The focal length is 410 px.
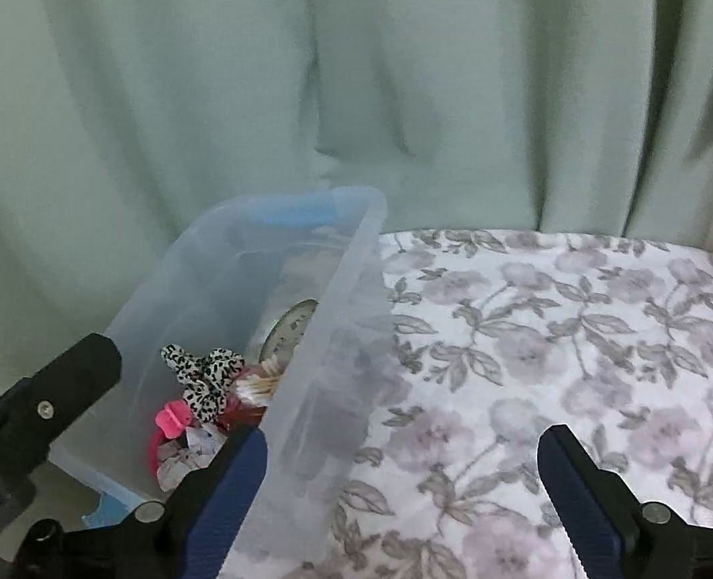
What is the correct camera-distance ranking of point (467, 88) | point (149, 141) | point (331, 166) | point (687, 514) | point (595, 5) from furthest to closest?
point (331, 166) → point (149, 141) → point (467, 88) → point (595, 5) → point (687, 514)

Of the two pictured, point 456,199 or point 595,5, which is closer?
point 595,5

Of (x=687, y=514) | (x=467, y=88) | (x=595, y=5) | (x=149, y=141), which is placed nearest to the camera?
(x=687, y=514)

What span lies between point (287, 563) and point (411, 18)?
1.640 feet

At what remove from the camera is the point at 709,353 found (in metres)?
0.304

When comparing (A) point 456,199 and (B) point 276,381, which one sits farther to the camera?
(A) point 456,199

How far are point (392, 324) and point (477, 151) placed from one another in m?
0.219

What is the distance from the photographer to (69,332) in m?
0.340

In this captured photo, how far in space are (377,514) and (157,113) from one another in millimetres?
479

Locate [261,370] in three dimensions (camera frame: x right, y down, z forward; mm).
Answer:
(-81, 67, 339)

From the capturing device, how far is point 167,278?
1.208 ft

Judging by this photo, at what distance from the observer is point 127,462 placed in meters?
0.299

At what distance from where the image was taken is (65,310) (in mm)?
336

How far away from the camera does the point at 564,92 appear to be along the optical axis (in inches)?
13.14

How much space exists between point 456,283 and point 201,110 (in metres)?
0.360

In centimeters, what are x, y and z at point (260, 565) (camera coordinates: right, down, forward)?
(-8.8, 23.2, 28.7)

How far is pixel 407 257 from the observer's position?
0.532 m

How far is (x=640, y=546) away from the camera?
0.179ft

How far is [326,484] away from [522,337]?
24.1cm

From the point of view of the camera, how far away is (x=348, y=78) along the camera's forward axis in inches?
16.37

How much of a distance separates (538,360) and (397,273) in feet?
0.693

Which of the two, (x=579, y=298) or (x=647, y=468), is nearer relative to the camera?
(x=647, y=468)

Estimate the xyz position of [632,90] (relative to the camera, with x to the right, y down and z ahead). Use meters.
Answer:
(0.255, -0.196, 0.293)
